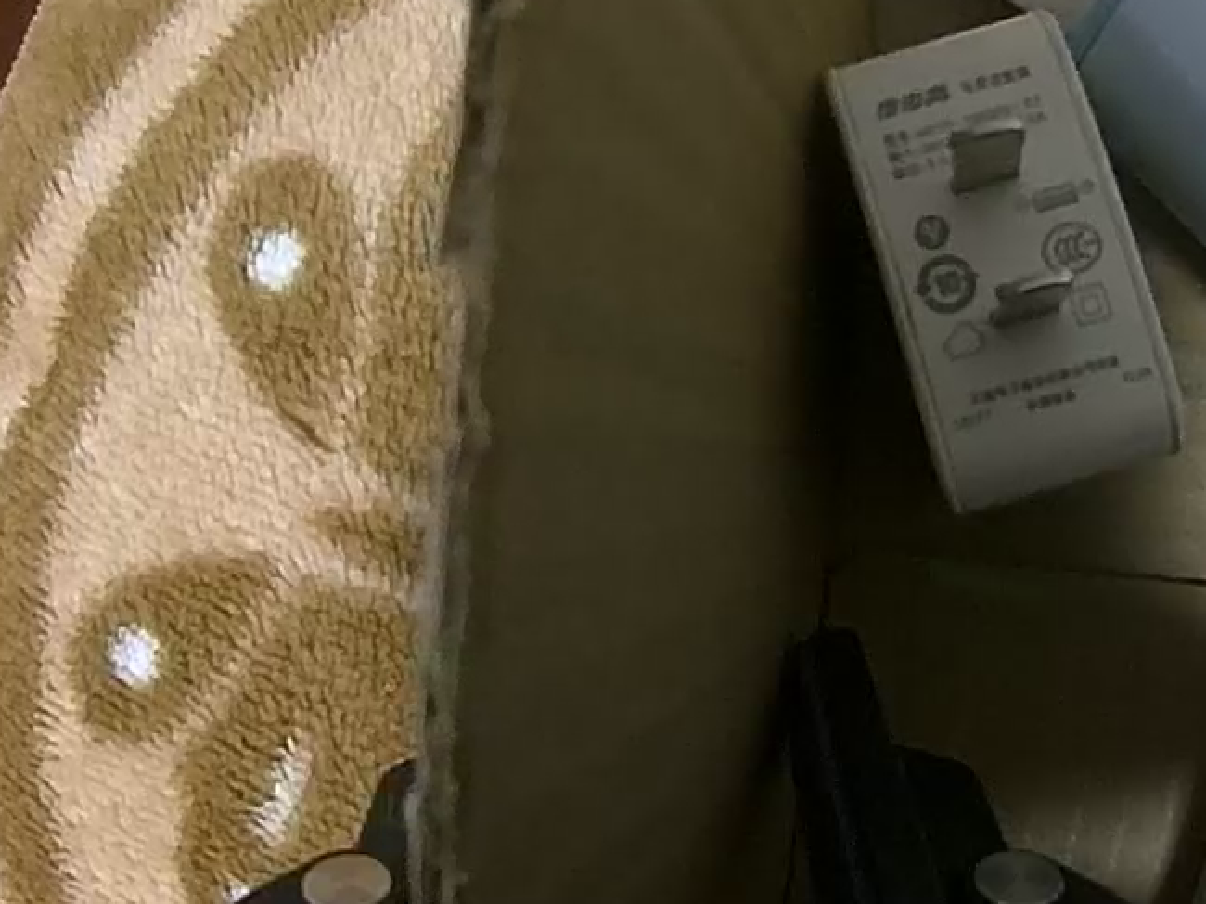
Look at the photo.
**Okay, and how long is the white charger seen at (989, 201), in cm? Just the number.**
4.1

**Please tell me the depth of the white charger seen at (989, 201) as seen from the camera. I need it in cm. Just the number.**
9.7

